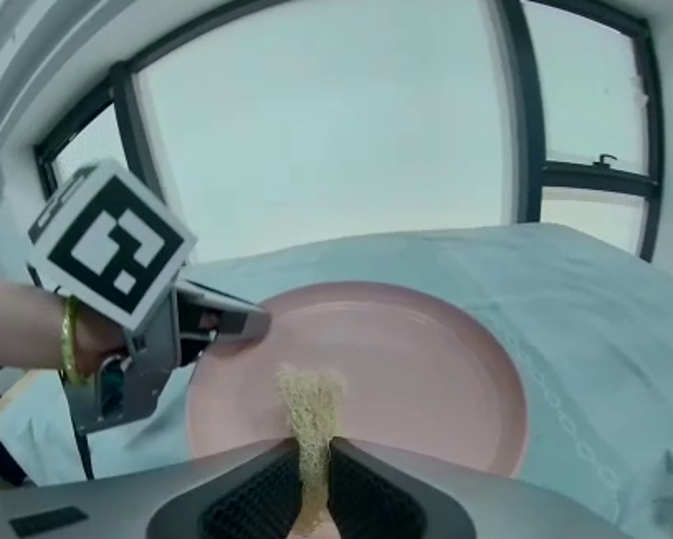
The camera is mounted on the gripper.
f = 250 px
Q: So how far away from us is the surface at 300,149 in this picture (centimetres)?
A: 102.7
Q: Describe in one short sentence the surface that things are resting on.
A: Things are resting on a surface covered with a light blue cloth, in front of windows.
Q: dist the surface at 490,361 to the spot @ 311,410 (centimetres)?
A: 16.5
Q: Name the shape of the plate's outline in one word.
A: Round
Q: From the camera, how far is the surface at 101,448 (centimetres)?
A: 14.7
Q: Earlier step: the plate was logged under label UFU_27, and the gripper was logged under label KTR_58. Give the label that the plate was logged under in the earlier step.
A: UFU_27
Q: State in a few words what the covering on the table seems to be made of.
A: Fabric
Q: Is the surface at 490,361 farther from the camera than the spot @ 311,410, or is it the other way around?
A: surface at 490,361
